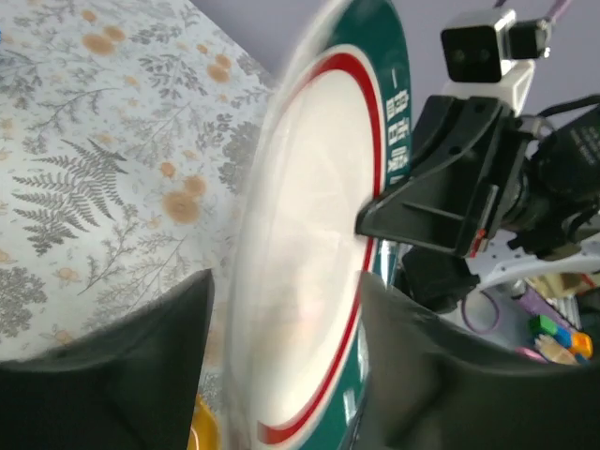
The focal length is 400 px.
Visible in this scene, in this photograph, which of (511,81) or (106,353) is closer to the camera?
(106,353)

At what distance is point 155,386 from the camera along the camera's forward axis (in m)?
0.082

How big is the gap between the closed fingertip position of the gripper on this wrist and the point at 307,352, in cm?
6.3

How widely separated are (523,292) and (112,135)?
0.845m

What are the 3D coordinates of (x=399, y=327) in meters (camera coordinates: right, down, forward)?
(0.023, 0.023, 0.092)

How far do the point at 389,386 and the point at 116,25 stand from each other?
2.137 ft

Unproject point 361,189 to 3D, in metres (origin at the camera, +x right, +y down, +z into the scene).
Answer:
(0.033, -0.019, 0.221)

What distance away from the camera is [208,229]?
0.499m

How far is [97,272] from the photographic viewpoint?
396 millimetres

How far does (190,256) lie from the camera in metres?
0.465

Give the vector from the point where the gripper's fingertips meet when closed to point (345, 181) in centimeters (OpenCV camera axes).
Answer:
(2.8, -4.2, 5.5)

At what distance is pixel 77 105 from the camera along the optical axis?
1.564 feet

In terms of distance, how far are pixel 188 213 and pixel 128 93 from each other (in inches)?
7.49

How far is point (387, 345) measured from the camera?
0.342 ft

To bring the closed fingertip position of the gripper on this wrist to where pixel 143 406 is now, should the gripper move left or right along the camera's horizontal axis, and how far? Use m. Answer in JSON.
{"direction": "left", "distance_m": 0.025}

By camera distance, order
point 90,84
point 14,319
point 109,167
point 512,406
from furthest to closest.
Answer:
point 90,84
point 109,167
point 14,319
point 512,406

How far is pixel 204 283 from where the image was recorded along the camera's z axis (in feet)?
0.419

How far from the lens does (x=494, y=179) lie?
0.860 ft

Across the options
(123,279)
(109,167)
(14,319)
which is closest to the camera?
(14,319)

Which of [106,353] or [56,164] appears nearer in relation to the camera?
[106,353]

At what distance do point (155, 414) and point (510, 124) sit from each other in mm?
258

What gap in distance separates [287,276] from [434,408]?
4.20 inches

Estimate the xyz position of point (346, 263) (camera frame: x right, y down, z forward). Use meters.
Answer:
(0.026, 0.022, 0.226)

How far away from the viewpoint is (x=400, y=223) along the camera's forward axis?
0.245 meters

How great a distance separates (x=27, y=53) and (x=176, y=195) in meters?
0.243

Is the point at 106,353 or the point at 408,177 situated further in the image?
the point at 408,177

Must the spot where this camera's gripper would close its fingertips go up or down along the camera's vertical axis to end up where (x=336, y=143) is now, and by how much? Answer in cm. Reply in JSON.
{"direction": "up", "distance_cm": 5.8}
